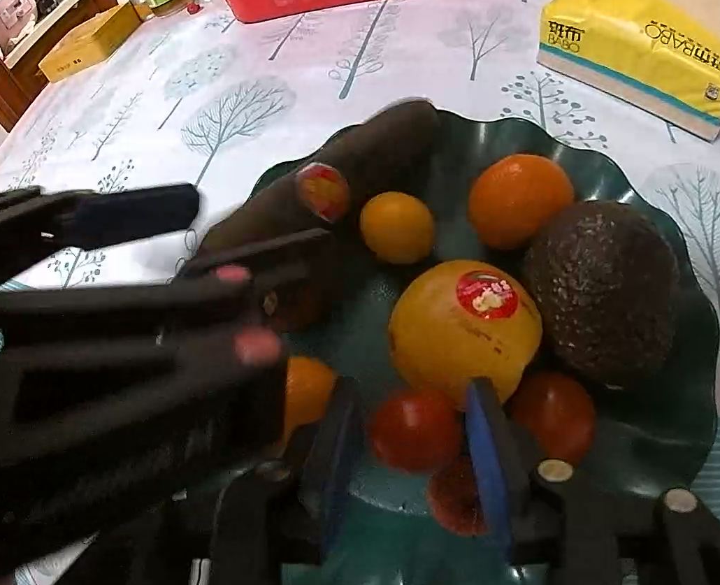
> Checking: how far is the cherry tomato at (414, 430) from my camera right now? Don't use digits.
Eleven centimetres.
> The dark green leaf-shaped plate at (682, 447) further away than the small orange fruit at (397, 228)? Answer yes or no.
No.
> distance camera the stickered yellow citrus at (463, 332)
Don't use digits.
Twelve centimetres.
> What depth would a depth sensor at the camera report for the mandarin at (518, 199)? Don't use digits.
Sixteen centimetres.
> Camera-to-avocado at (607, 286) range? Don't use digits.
Twelve centimetres.
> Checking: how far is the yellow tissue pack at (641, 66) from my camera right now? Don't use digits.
Nineteen centimetres.
